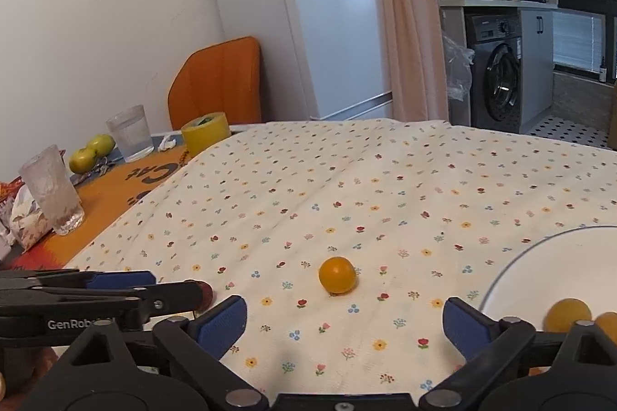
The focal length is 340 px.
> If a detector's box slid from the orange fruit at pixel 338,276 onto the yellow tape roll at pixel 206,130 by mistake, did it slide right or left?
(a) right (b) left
b
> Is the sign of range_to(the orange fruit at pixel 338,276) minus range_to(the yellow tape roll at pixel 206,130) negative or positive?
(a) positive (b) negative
b
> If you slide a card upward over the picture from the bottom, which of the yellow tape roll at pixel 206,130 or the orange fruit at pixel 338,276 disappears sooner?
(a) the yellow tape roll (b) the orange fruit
b
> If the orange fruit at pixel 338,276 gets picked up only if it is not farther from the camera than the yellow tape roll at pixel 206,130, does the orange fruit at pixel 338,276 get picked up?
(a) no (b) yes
b
